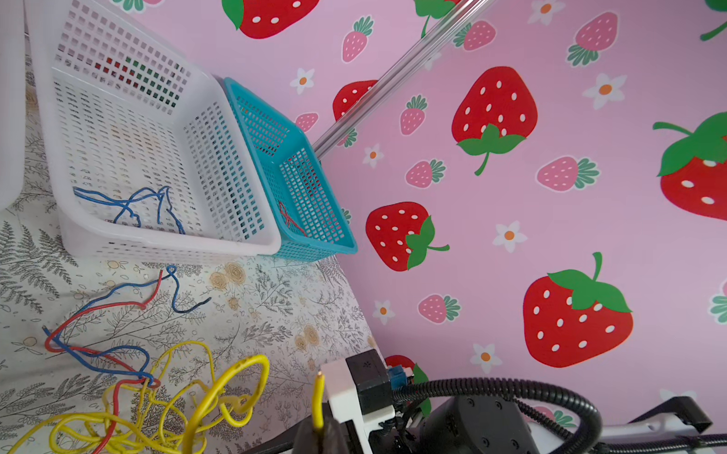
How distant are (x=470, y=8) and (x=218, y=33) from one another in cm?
57.7

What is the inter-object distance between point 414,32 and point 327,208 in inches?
17.63

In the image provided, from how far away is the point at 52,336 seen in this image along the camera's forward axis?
23.1 centimetres

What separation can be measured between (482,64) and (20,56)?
81.3 centimetres

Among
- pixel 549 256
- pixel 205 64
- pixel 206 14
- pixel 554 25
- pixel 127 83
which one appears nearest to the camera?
pixel 127 83

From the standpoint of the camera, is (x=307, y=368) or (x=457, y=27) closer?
(x=307, y=368)

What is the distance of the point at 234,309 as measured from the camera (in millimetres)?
429

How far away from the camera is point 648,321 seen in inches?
24.40

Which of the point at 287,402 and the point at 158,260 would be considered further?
the point at 287,402

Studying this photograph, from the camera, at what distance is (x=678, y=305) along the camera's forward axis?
0.608 m

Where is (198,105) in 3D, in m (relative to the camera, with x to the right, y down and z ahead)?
(-0.294, -0.198, 0.529)

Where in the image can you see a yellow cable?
(318,400)

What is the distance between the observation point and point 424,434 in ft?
0.841

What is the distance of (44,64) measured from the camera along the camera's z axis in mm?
259

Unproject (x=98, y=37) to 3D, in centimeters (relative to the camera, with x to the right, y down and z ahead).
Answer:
(-36.2, -24.2, 39.8)

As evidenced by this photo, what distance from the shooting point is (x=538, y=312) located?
0.686 metres

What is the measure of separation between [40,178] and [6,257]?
101mm

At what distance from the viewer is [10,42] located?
0.244 metres
